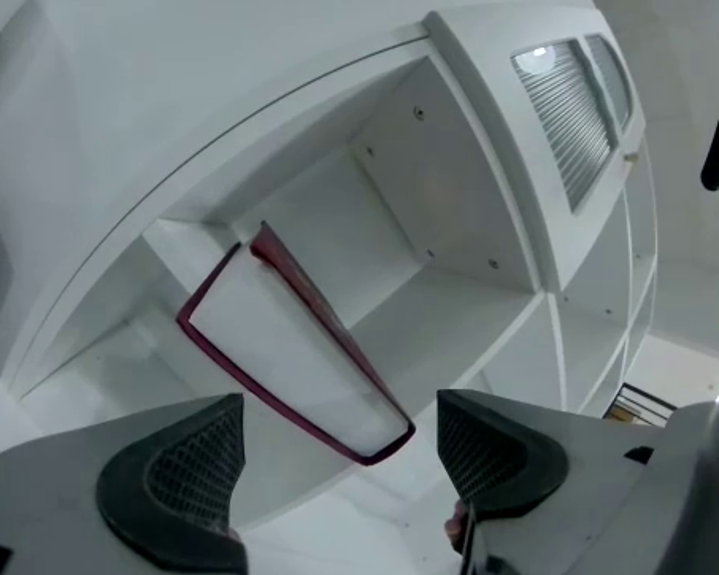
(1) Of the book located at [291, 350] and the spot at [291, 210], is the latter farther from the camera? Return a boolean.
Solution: true
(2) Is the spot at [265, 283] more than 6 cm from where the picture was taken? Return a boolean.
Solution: true
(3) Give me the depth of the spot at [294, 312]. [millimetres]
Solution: 96 mm
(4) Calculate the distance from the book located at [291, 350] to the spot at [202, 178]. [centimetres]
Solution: 11.1 cm
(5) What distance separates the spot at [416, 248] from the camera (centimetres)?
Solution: 42.0 cm
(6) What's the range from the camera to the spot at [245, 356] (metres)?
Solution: 0.094 m
